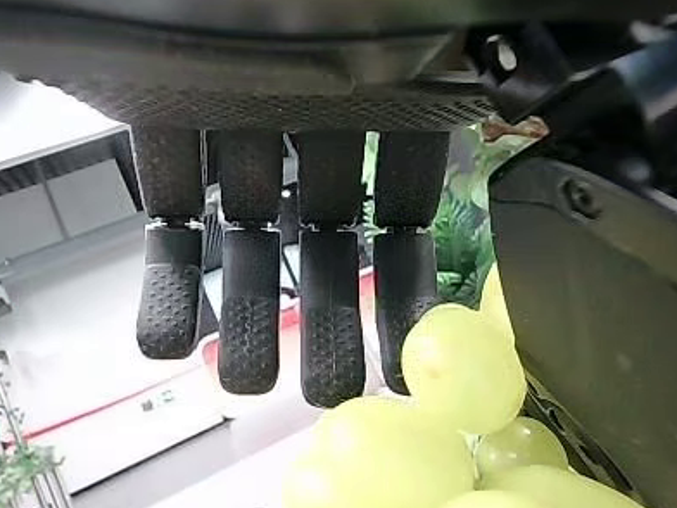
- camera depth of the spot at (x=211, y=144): 147 mm
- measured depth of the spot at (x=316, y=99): 81 mm
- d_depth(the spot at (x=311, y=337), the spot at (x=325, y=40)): 85 mm
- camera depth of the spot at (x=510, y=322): 97 mm
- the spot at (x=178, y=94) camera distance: 77 mm
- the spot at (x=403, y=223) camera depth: 151 mm
